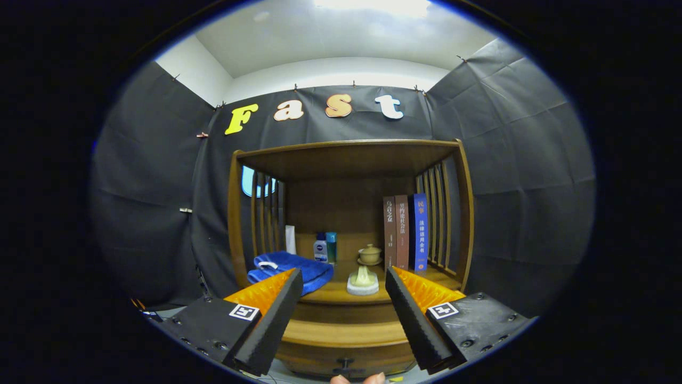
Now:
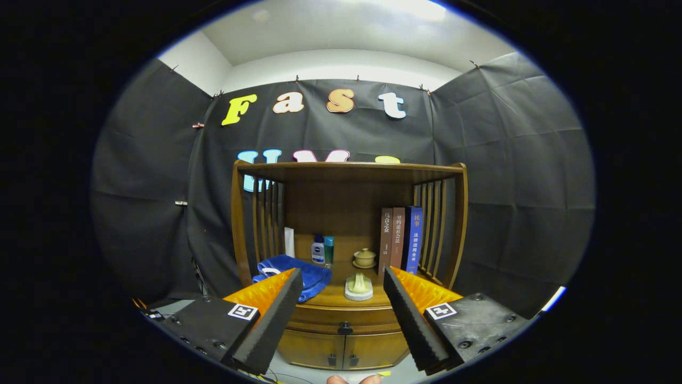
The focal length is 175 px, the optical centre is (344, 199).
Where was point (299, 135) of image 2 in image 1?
[300, 140]
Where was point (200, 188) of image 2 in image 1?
[204, 195]
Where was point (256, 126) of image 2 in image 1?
[258, 134]
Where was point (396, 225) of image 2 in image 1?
[400, 214]
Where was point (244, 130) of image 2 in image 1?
[246, 138]
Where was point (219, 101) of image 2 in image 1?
[222, 111]
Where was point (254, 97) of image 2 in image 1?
[256, 106]
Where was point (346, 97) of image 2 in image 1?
[343, 102]
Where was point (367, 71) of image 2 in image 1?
[362, 76]
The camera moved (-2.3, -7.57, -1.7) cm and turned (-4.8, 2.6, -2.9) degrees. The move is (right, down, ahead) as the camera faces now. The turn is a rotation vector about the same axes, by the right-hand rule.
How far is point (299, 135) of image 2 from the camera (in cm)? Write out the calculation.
Same point in image 1: (300, 140)
Lens distortion: too large to triangulate
Depth ≈ 104.1 cm
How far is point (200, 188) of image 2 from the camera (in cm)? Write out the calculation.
Same point in image 1: (204, 195)
Lens distortion: too large to triangulate
Depth ≈ 95.1 cm
